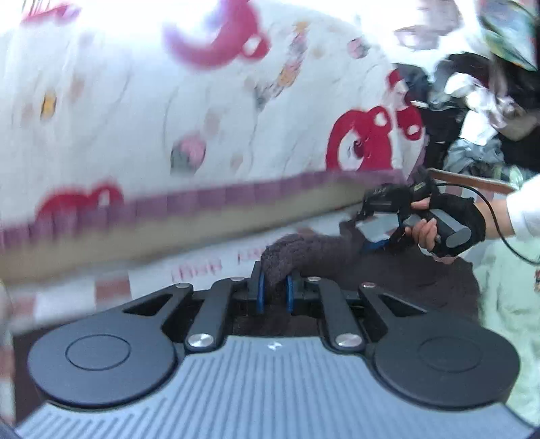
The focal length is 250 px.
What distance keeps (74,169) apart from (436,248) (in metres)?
0.58

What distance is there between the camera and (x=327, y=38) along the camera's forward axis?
494 mm

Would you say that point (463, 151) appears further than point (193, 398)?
Yes

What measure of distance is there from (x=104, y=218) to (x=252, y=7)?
49.2 cm

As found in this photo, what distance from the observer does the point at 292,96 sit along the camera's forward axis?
49.1cm

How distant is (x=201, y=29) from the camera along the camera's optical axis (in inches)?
14.14

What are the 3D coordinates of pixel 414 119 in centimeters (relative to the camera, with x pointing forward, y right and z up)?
(67.6, 45.0, 28.2)

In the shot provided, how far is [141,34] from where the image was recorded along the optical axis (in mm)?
308

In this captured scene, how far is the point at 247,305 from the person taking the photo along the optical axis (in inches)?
3.67

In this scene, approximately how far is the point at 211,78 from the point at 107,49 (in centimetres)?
19.8

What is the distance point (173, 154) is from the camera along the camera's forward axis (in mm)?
407

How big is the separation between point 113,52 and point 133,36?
43mm

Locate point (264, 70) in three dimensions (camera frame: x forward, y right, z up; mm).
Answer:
(443, -15, 271)

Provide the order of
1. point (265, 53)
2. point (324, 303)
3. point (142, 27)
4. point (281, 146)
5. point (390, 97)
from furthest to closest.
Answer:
1. point (390, 97)
2. point (281, 146)
3. point (265, 53)
4. point (142, 27)
5. point (324, 303)

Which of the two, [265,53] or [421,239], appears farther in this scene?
[265,53]

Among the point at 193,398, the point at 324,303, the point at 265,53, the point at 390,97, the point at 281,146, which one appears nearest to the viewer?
the point at 193,398

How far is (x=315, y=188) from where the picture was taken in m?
0.61

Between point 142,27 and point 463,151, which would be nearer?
point 142,27

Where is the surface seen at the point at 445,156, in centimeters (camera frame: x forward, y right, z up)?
(72.8, 60.9, 18.4)

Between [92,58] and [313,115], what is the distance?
0.46 metres

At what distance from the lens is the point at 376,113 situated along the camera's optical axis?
23.86 inches

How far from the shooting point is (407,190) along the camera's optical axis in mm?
382

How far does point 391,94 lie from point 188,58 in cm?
56.4
